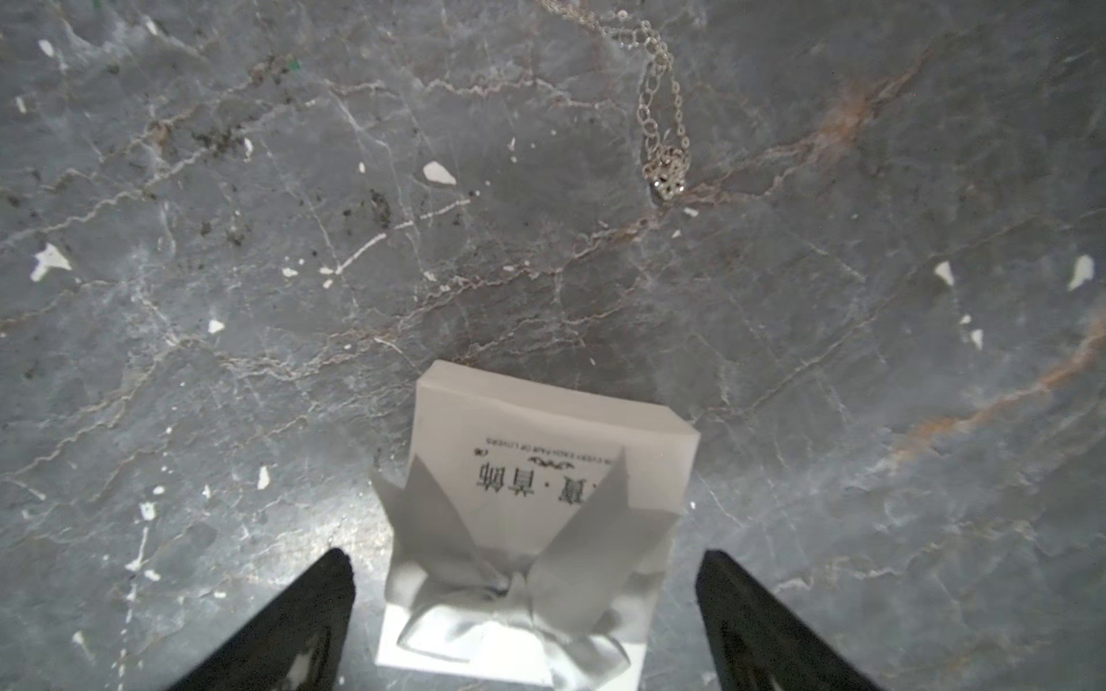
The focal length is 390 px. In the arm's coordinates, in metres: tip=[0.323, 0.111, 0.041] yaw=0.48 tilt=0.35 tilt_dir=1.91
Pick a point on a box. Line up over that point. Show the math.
Box: pixel (516, 444)
Going straight down, the gripper lands at: (553, 567)
Gap right in the image ~ -0.009 m
Gap up in the image ~ 0.027 m
Image right, in the arm's axes = (cos(yaw), sin(yaw)) = (cos(0.48), sin(0.48)) = (0.887, 0.462)
Image up, in the arm's axes = (-sin(yaw), cos(yaw)) = (-0.462, 0.887)
Move = gap right * image right + gap up * image up = -0.009 * (0.887, 0.462) + 0.027 * (-0.462, 0.887) = (-0.020, 0.020) m
New position = tip + move = (0.323, 0.111) + (-0.020, 0.020) = (0.303, 0.131) m
Distance to move = sqrt((-0.020)**2 + 0.020**2) = 0.028 m
Already lined up (within 0.02 m)? 0.028 >= 0.02, so no
